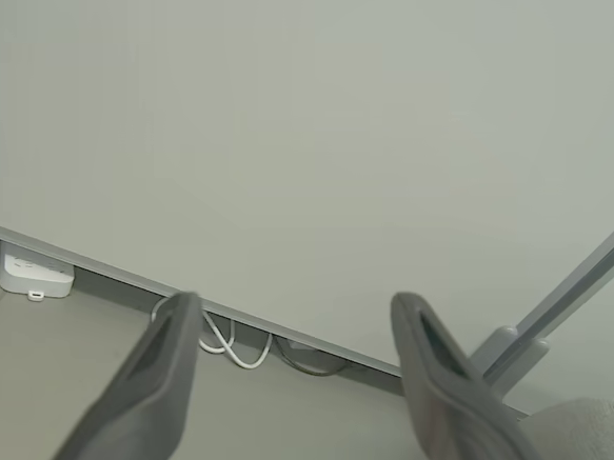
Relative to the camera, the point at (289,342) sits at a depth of 91 centimetres.
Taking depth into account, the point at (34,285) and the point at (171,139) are 30 centimetres apart.
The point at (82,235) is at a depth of 69 centimetres.
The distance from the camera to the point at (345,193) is 69 centimetres.
